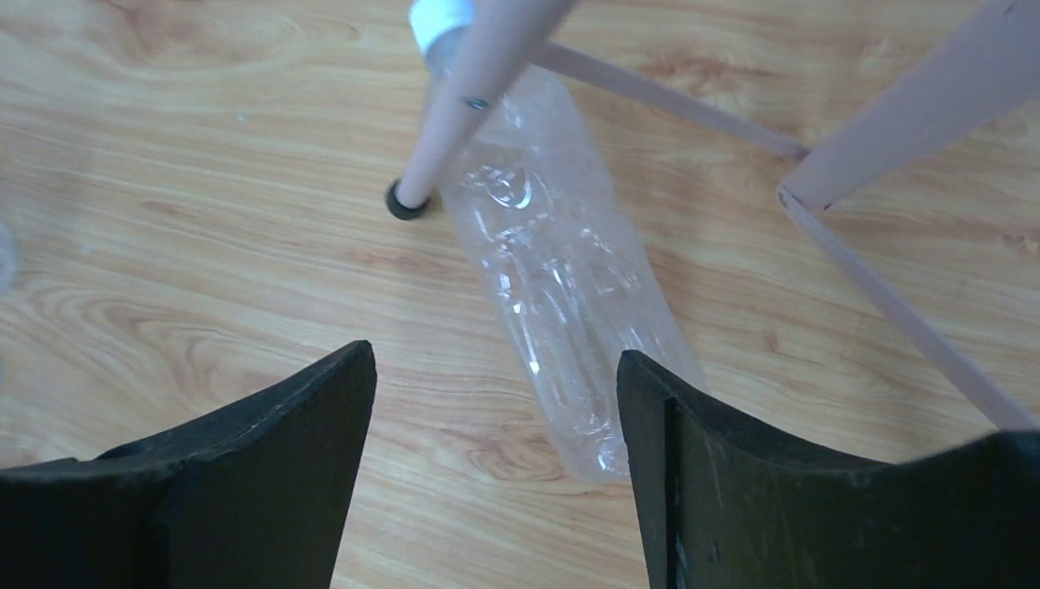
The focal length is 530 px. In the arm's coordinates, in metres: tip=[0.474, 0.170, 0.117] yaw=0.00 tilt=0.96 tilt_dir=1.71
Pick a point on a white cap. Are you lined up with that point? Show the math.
White cap: pixel (438, 23)
Going straight down, the gripper lands at: (547, 345)
Gap right in the image ≈ -0.036 m
Gap up in the image ≈ 0.133 m
Image right, in the arm's axes = (cos(yaw), sin(yaw)) = (cos(0.00), sin(0.00)) = (1.000, 0.000)
Image up, in the arm's axes = (-sin(yaw), cos(yaw)) = (0.000, 1.000)
Move = gap right × image right + gap up × image up = -0.036 × (1.000, 0.000) + 0.133 × (0.000, 1.000) = (-0.036, 0.133) m
Goal = tip + move = (0.474, 0.170) + (-0.036, 0.133) = (0.438, 0.303) m
Distance to move = √((-0.036)² + 0.133²) = 0.138 m
Lined up (within 0.02 m)? 0.138 ≥ 0.02, so no
